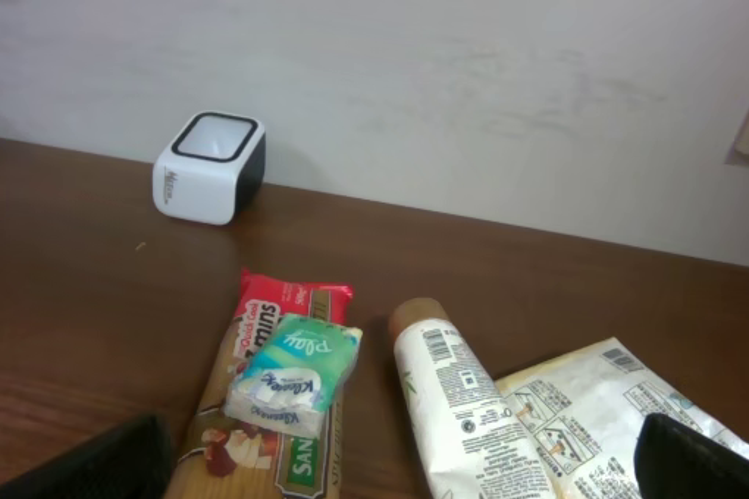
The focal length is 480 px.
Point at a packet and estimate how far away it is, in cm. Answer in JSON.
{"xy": [279, 398], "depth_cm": 23.9}
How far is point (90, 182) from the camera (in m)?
0.567
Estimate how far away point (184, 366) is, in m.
0.331
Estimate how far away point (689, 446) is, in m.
0.078
